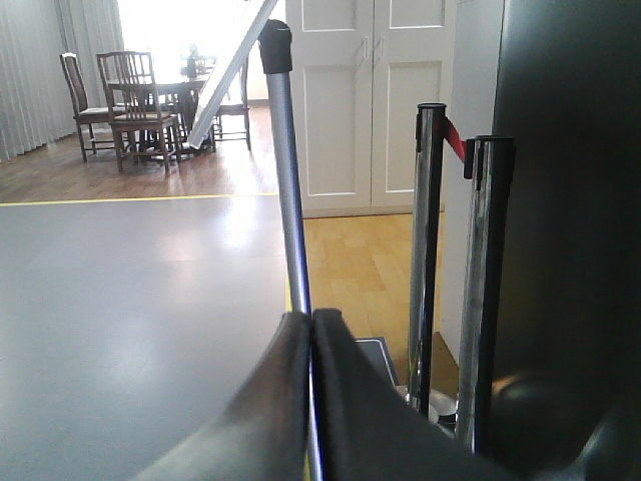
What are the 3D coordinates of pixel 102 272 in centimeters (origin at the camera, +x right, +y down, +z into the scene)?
(-99.2, 25.6, 240.7)

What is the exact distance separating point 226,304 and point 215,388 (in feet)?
1.769

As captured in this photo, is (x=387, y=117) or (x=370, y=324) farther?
(x=387, y=117)

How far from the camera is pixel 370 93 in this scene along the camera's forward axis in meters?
2.449

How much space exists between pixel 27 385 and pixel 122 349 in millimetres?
309

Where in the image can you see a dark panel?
[571, 200]

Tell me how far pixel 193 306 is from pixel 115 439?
73.7cm

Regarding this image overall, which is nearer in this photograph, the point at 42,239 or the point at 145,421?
the point at 145,421

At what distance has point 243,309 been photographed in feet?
6.720

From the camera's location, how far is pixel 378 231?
2438mm

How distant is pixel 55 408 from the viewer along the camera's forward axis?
151.9cm

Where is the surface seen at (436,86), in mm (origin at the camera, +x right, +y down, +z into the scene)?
(651, -666, 2460)

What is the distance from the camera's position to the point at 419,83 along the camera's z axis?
8.012 ft

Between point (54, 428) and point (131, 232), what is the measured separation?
1631 mm

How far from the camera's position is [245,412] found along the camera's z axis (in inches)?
2.97

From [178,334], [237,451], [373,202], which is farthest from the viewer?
[373,202]

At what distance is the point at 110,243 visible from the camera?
2.788m

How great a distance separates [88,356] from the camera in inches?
69.40
